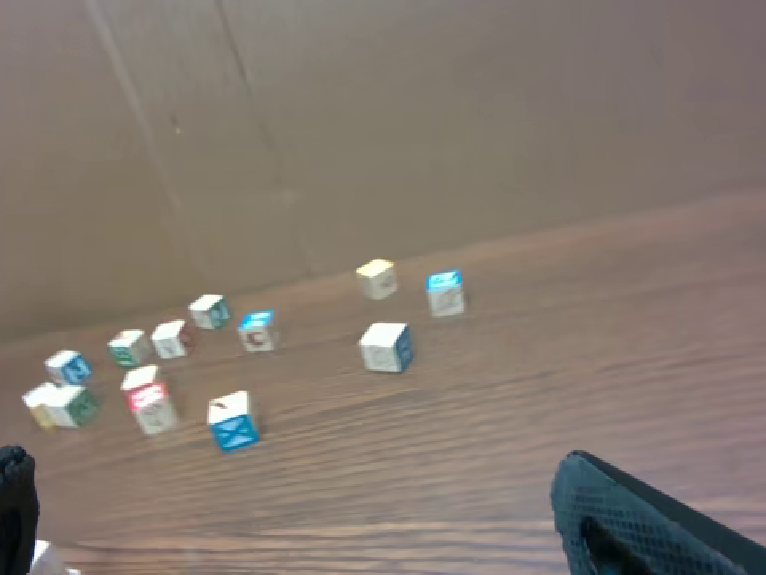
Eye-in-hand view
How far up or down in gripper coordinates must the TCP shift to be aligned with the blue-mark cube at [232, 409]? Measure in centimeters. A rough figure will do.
down: 19 cm
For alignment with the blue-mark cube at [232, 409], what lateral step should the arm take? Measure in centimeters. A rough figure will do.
left: 6 cm
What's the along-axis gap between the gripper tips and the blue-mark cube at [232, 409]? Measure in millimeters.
257 mm
